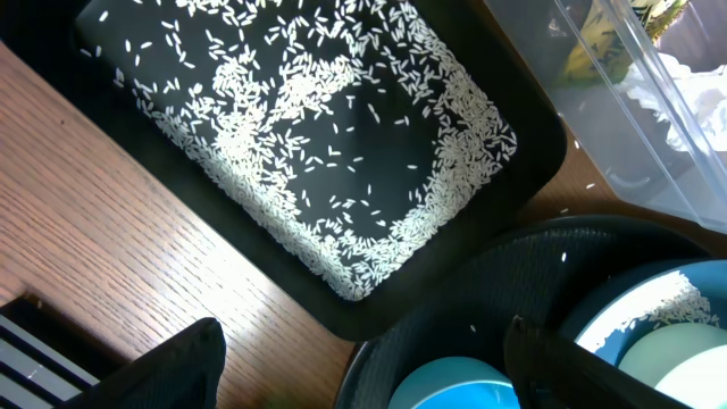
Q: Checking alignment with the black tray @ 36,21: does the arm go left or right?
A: left
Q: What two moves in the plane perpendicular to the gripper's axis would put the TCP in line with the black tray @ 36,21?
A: 175 mm left, 74 mm up
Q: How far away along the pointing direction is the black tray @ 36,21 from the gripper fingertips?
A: roughly 147 mm
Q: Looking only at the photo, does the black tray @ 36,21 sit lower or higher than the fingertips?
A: higher
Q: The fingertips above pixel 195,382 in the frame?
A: yes
